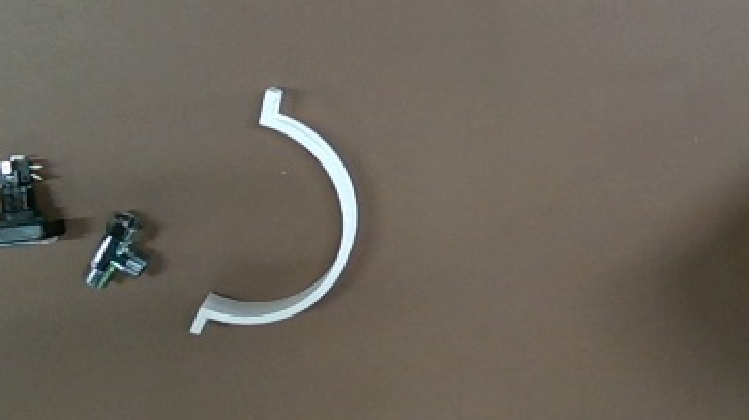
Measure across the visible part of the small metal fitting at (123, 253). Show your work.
Actual span ≈ 5.6 cm
Opposite edges: (111, 282), (139, 217)
Span in the image = √((139 − 111)² + (282 − 217)²) = 71 px
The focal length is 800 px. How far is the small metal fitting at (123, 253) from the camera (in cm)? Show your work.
Depth = focal length × actual span / span in the image = 800 × 5.6 / 71 = 63.1 cm
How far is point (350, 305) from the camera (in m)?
0.621
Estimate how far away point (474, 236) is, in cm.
61.2
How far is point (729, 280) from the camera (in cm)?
62.1
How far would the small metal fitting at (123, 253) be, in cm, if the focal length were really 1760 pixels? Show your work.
Depth = focal length × actual span / span in the image = 1760 × 5.6 / 71 = 138.8 cm
